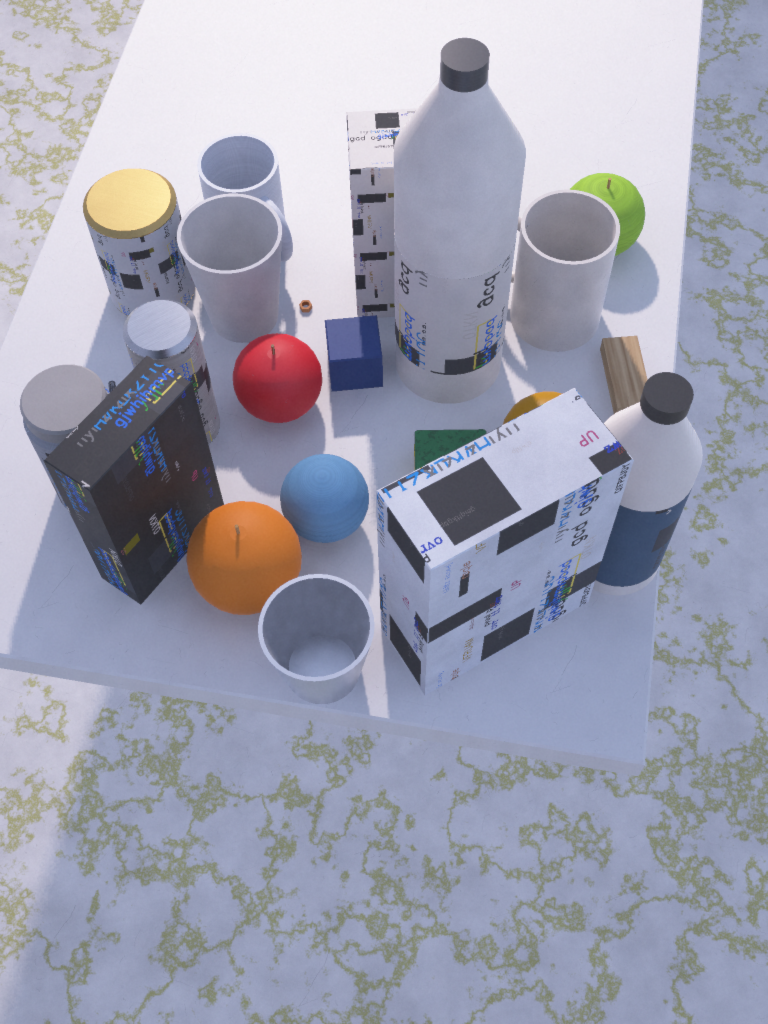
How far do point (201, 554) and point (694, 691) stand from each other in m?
0.918

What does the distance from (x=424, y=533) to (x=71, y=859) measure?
3.167 ft

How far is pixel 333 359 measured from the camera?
3.120ft

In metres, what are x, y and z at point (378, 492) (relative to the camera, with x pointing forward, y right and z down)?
(0.707, -0.003, -0.011)

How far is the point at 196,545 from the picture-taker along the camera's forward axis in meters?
0.846

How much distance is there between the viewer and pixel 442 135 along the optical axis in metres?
0.758

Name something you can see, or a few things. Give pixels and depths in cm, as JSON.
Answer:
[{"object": "cube", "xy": [354, 353], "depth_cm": 95.3}, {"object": "cup", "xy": [317, 635], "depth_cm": 87.8}]

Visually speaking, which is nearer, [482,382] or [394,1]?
[482,382]

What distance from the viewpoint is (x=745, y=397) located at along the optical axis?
5.854ft

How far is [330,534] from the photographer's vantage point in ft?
2.889

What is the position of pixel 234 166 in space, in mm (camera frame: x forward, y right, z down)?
(1033, -129, -297)

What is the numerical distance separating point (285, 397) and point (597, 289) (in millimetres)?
260

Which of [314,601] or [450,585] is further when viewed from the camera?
[314,601]

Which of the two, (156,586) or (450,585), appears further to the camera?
(156,586)

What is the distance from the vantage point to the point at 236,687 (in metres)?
0.863

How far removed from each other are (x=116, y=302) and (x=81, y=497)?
0.987 feet

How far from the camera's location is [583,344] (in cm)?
100.7

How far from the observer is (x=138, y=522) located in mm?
824
